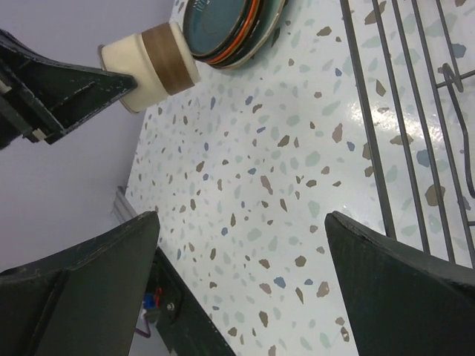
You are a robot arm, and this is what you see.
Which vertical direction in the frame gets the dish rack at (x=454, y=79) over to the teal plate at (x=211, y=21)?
up
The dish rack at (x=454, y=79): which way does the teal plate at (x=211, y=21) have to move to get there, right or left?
right
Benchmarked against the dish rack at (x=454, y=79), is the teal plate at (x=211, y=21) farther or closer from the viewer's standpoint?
farther
